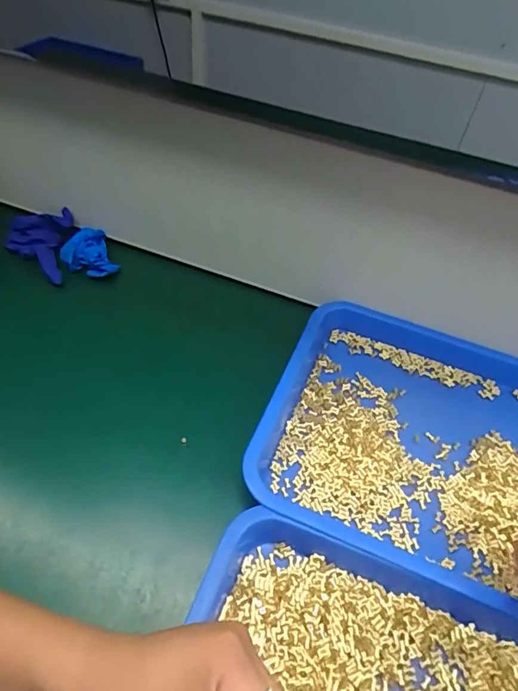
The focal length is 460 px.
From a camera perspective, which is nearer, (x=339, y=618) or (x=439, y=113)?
(x=339, y=618)

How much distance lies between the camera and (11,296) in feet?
2.206

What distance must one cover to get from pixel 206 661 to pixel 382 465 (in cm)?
28.1

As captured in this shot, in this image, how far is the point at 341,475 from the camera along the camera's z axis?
0.462 metres

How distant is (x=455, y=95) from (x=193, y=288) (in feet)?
4.767

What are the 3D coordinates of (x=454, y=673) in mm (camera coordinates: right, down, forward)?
(155, 260, 364)

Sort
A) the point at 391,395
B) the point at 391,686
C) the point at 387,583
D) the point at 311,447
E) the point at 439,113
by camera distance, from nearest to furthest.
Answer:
the point at 391,686
the point at 387,583
the point at 311,447
the point at 391,395
the point at 439,113

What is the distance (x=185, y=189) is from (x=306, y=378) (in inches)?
20.24

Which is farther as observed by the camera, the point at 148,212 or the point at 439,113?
the point at 439,113

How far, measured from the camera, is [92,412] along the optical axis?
0.832 m

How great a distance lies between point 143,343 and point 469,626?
22.79 inches

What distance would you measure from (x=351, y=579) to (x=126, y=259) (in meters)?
0.499

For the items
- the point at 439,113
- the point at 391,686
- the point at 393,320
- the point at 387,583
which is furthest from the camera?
the point at 439,113

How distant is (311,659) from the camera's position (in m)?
0.359

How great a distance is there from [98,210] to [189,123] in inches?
13.30

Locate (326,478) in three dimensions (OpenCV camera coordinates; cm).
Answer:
(6.8, 13.3, 45.9)

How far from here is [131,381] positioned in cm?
80.8

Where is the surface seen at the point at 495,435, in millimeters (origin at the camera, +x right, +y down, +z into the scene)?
(263, 101, 511)

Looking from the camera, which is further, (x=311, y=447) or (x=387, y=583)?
(x=311, y=447)

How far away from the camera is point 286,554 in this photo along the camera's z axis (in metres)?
0.413

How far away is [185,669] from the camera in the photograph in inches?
9.46

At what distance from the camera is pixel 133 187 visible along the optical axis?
0.820 m

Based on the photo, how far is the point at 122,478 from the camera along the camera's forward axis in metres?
0.886
